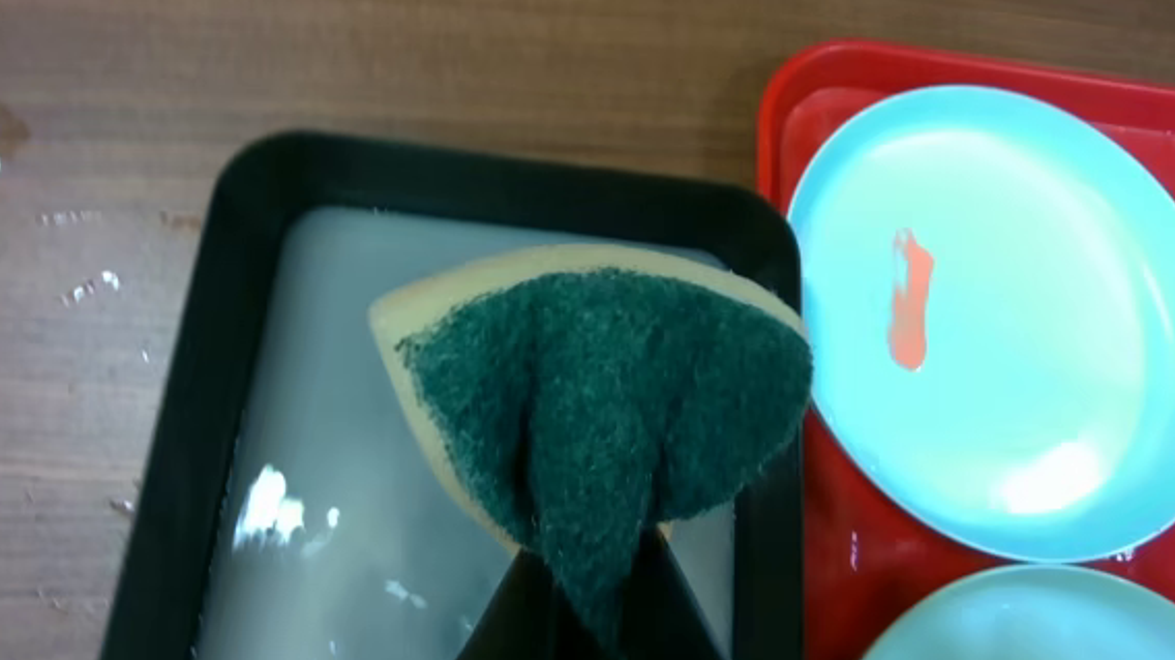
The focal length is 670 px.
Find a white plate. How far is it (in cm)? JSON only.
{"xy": [1018, 319], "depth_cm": 27.2}
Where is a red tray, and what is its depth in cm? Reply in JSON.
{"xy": [880, 559], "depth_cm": 24.1}
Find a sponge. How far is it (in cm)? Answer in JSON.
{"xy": [600, 367], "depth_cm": 7.7}
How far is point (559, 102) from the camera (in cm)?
27.7
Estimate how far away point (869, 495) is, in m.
0.246
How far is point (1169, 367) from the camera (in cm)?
26.5
